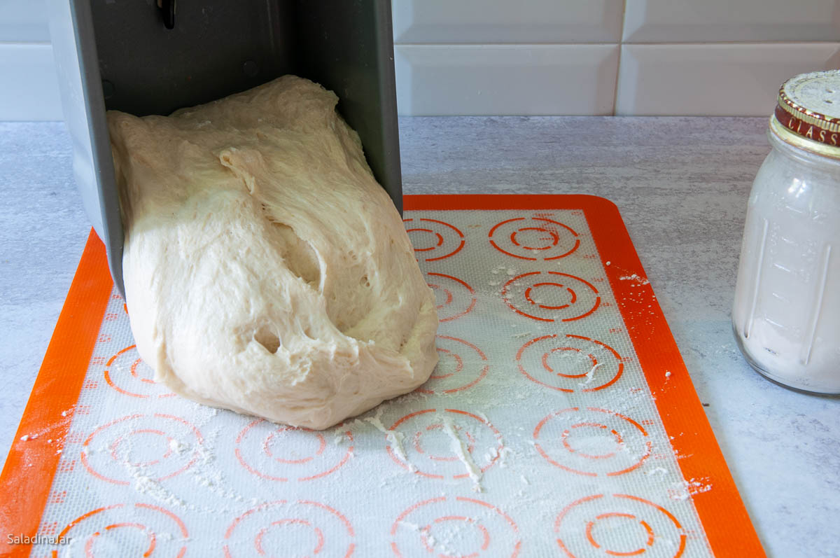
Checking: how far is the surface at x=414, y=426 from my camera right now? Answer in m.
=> 0.617 m.
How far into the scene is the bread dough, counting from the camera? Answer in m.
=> I'd say 0.611 m.
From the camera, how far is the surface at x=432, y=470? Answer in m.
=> 0.594 m.
